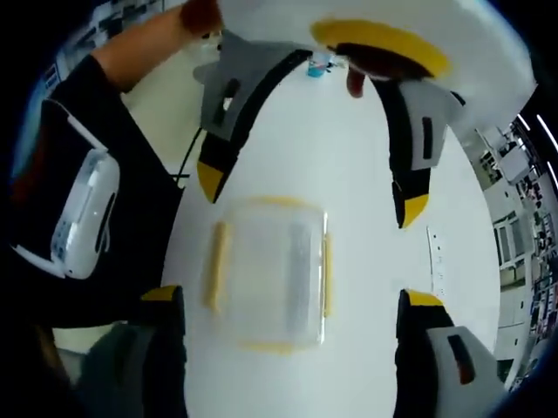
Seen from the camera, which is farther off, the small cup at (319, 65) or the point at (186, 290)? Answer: small cup at (319, 65)
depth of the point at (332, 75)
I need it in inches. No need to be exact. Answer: 25
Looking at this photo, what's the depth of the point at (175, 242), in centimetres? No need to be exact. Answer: 28
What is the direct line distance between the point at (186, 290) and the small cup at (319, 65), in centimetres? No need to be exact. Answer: 81
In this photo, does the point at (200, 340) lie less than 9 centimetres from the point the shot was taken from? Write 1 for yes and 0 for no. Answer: 0
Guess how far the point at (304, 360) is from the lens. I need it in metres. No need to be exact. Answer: 0.23
